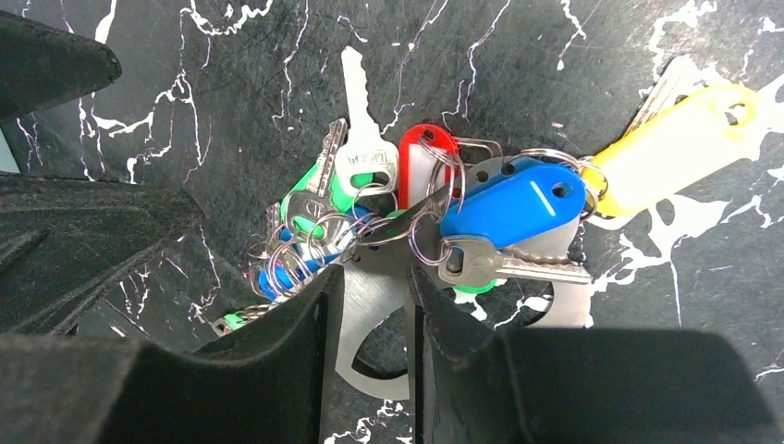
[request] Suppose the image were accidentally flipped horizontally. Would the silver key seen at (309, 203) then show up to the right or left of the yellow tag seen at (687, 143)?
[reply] Right.
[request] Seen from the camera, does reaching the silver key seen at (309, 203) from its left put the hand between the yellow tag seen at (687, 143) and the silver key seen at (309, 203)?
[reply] No.
